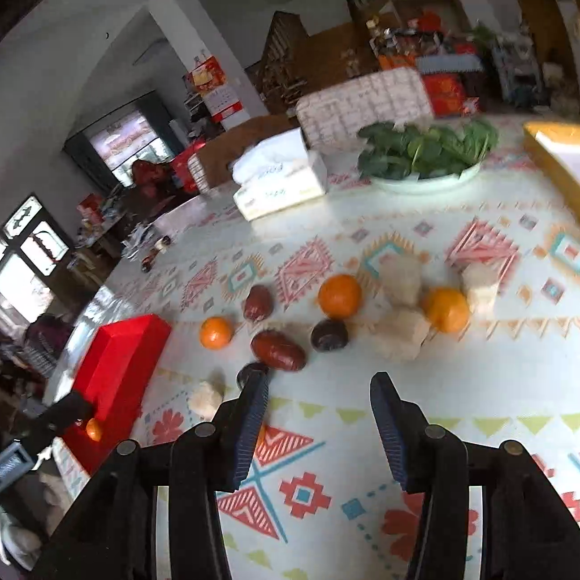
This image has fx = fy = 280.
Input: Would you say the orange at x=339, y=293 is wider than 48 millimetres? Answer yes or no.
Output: no
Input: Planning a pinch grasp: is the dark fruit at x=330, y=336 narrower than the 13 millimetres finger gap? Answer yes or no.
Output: no
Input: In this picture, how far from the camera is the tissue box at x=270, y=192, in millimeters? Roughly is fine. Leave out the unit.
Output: 382
